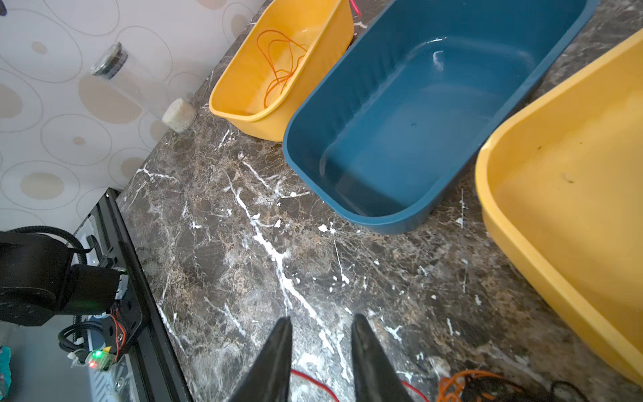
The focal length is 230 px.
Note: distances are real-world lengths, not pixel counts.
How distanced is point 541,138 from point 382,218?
128 millimetres

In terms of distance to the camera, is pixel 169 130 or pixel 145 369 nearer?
pixel 145 369

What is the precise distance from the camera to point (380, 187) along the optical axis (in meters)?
0.230

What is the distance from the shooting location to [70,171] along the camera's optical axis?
0.489 m

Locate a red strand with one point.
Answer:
(314,381)

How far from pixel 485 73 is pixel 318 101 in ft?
0.557

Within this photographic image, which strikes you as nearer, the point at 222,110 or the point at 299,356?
the point at 299,356

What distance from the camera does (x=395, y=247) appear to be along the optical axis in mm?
205

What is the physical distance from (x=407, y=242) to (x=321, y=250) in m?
0.085

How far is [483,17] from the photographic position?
0.726 feet

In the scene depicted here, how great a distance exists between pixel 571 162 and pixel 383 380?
0.216 meters

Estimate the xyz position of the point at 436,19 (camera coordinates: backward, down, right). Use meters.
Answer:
(-0.250, -0.188, 0.128)

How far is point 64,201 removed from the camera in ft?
1.639

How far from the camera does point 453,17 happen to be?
240mm

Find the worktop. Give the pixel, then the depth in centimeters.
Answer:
[243,244], 28.7 centimeters

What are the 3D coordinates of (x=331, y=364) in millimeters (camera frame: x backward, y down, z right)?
(-191, 132, 8)

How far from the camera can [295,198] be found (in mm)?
279

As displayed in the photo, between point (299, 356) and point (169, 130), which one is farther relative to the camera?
point (169, 130)

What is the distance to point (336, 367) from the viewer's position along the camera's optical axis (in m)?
0.189
